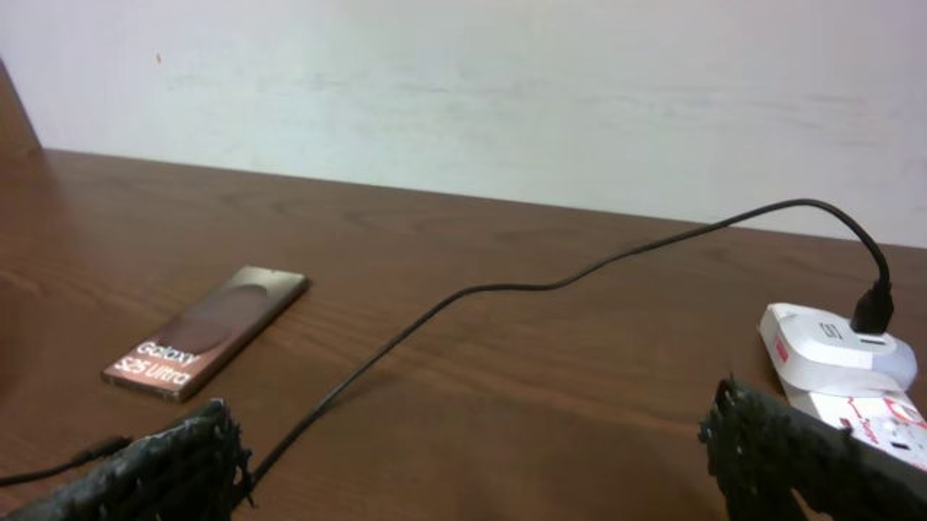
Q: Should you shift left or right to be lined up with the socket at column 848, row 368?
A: Right.
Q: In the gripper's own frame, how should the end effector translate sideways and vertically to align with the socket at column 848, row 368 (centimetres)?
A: 23.3 cm to the right and 10.6 cm down.
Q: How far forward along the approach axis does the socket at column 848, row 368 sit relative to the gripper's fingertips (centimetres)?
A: 15.8 cm.
